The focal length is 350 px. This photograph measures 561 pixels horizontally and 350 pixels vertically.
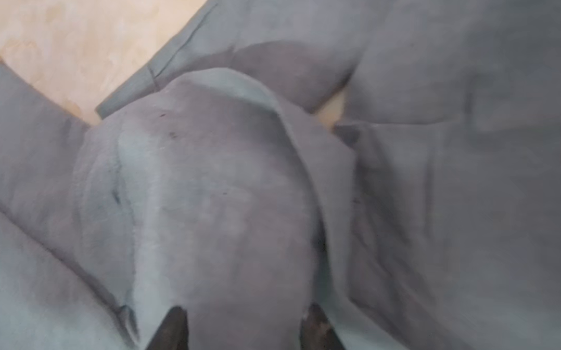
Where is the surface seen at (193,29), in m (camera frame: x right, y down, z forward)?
(-0.053, -0.083, 0.198)

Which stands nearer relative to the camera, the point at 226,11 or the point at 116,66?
the point at 226,11

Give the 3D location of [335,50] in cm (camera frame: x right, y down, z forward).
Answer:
(2.5, -5.5, 16.3)

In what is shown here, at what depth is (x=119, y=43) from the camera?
0.227 m

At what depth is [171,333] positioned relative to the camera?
0.274 ft

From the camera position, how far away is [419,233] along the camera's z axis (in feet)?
0.489

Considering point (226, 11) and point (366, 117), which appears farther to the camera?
point (226, 11)

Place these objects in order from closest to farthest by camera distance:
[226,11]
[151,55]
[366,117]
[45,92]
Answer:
[366,117] → [226,11] → [151,55] → [45,92]

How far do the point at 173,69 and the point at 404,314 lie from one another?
16.8 centimetres

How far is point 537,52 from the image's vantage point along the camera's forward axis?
0.439 feet

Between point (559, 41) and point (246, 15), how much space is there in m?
0.133

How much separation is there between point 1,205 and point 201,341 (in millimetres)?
272

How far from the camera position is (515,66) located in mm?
137

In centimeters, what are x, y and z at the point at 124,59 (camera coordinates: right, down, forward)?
(-10.8, -7.4, 22.4)

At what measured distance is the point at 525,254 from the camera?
0.136 metres

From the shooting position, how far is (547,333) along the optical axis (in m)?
0.134

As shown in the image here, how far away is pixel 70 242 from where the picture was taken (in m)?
0.236

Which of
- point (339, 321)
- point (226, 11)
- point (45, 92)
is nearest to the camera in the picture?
point (339, 321)

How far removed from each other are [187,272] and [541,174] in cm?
12.6

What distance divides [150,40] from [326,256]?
0.171 metres

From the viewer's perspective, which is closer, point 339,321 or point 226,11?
point 339,321

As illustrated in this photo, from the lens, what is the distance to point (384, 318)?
15.4 centimetres
